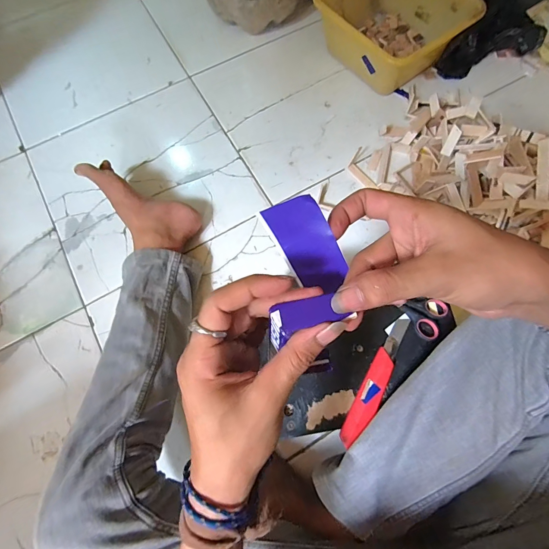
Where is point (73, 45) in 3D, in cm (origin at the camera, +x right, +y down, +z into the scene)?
(-48.6, -55.7, 80.1)

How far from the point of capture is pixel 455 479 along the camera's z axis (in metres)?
0.353

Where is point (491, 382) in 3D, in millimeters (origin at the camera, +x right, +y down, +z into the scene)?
(216, 107, 326)

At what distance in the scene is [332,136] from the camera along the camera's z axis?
2.302ft

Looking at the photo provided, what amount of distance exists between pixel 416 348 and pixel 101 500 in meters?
0.406

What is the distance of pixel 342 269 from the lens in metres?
0.243

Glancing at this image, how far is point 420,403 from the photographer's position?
0.378 metres

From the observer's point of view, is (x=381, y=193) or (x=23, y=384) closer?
(x=381, y=193)

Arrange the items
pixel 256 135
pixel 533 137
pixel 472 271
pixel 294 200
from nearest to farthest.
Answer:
1. pixel 472 271
2. pixel 294 200
3. pixel 533 137
4. pixel 256 135

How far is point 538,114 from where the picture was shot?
0.699 metres

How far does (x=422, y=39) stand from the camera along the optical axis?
2.443ft

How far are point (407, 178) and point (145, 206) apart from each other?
51.8 cm

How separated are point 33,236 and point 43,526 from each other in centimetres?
51.5

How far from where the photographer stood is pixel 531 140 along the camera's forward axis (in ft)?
1.816

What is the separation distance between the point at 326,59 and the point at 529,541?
878mm

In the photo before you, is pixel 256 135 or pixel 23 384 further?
pixel 256 135

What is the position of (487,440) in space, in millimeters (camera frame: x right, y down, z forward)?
(212, 165, 330)

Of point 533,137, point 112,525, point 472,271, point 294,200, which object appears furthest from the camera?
point 533,137

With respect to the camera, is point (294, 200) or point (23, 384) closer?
point (294, 200)

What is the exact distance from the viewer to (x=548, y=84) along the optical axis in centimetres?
71.2

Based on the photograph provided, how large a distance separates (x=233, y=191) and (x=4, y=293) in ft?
1.516

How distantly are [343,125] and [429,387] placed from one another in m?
0.564

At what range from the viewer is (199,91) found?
29.27 inches
